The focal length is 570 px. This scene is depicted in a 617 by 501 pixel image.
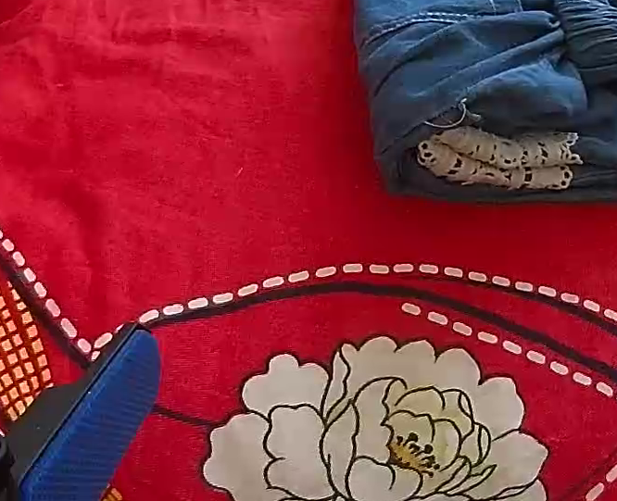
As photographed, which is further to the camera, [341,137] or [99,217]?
[341,137]

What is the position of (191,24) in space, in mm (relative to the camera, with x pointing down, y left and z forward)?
(-119, 66, 287)

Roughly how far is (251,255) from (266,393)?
51 millimetres

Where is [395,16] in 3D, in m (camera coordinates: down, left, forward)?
(-0.097, -0.035, 0.221)

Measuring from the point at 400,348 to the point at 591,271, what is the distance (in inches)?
3.24

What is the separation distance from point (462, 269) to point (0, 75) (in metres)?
0.239

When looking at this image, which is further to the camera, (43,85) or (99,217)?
(43,85)

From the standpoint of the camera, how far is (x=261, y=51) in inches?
10.71

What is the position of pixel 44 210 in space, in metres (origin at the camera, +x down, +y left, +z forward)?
(-0.013, 0.103, 0.205)

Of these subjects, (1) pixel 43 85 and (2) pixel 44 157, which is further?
(1) pixel 43 85

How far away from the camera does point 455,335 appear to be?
0.184 m

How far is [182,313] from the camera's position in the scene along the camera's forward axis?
0.604ft

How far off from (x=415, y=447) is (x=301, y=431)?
3.4cm

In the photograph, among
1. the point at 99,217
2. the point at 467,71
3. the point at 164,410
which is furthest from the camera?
the point at 99,217

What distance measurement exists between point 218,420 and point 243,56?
0.179 m

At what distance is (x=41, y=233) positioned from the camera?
198 mm

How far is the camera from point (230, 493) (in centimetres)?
15.5

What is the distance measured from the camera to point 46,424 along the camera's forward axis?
8.4 cm

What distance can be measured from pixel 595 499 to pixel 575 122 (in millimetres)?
145

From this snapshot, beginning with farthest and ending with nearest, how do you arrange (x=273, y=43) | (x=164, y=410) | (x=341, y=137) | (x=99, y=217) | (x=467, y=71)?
(x=273, y=43) → (x=341, y=137) → (x=99, y=217) → (x=467, y=71) → (x=164, y=410)

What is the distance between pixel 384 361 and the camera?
0.178 metres

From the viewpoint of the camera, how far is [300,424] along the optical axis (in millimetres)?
166

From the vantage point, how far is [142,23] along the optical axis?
288 mm
